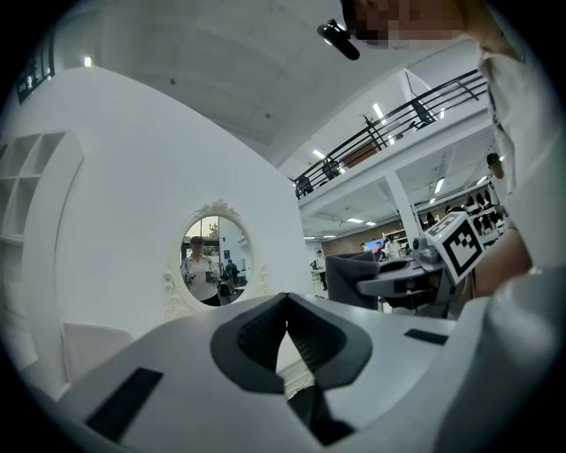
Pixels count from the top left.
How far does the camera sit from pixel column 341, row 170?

9.7 feet.

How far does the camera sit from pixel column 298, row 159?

15.4 feet.

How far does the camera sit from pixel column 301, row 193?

12.5 feet.

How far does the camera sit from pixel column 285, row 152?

14.0 feet.

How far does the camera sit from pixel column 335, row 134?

12.1 feet.

